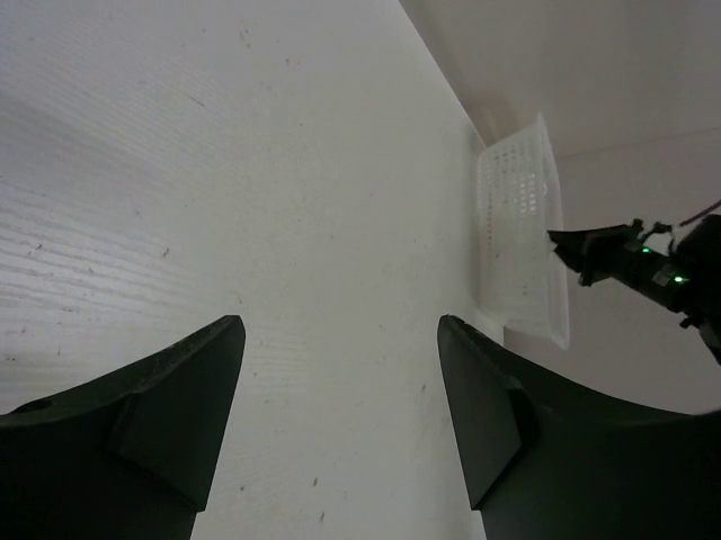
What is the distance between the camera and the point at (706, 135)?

746 mm.

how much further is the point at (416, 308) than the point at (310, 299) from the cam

159 mm.

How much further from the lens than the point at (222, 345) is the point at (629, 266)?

431 mm.

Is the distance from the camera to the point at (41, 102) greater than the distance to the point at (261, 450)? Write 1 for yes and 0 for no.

0

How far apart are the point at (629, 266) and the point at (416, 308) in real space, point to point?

305 mm.

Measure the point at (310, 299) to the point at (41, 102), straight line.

188 mm.

